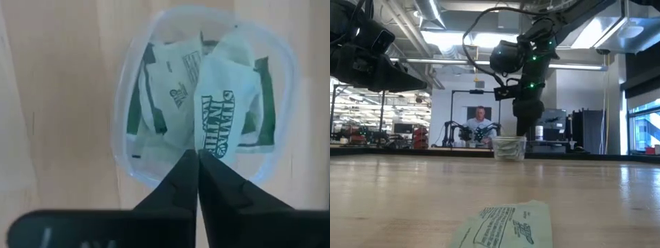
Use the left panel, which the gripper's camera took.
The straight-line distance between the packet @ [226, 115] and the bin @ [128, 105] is 4.8 centimetres.
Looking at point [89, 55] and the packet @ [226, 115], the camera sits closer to the packet @ [226, 115].
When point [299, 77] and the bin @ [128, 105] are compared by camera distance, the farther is point [299, 77].
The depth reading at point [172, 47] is 10.9 centimetres.
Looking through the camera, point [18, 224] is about 3.5 centimetres away.
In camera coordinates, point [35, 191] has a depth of 14.0 centimetres.
